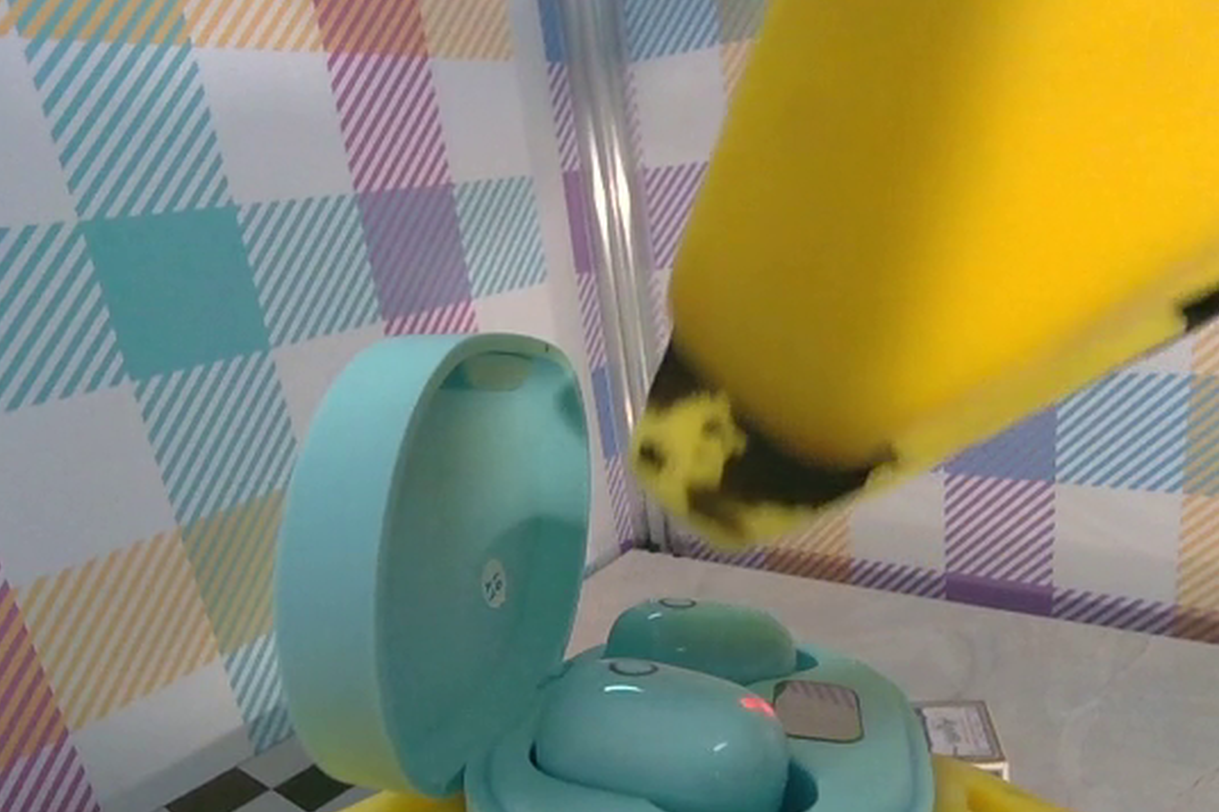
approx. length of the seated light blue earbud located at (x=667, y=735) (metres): 0.02
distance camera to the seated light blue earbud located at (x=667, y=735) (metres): 0.07
